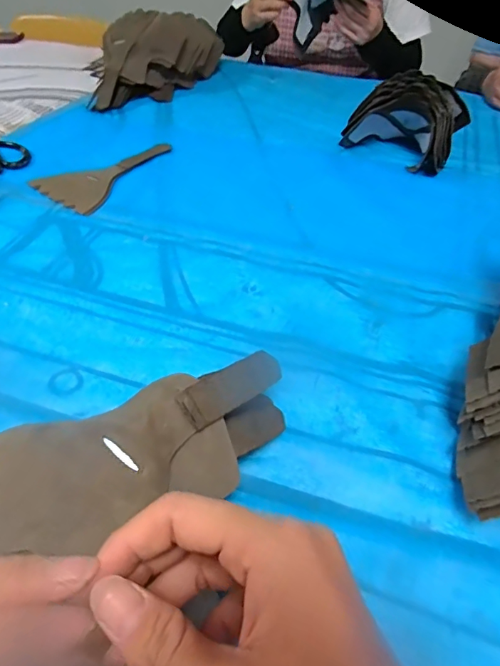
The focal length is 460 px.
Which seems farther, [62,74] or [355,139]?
[62,74]

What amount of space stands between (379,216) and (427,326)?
203mm

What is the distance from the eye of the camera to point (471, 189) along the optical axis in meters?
0.65

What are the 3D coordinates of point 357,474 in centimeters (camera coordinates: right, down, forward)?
(7.9, 10.4, 33.8)

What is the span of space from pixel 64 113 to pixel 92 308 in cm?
53.6

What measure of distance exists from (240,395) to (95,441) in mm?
96

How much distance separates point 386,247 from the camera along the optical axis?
1.764ft

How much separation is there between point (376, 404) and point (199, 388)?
16.9 cm

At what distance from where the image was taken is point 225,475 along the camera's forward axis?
0.28 meters

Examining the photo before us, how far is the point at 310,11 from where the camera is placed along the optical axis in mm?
914

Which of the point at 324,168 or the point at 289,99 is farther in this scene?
the point at 289,99

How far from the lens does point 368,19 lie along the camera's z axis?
88.7 cm

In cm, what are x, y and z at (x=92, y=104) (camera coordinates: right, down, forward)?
(-27.5, -40.1, 80.9)

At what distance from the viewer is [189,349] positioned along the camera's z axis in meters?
0.42

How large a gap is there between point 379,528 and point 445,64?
4.472 ft

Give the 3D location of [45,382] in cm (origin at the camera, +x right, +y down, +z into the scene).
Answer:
(-17.3, 4.2, 38.9)

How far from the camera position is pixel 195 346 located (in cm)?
42.7

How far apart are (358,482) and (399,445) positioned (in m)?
0.05

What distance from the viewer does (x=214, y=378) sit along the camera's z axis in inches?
11.53

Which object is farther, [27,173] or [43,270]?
[27,173]

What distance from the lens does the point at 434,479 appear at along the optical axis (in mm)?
334

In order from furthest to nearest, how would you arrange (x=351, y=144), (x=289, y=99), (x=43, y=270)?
(x=289, y=99) > (x=351, y=144) > (x=43, y=270)

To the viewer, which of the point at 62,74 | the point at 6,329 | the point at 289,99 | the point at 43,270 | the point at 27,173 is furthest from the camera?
the point at 62,74
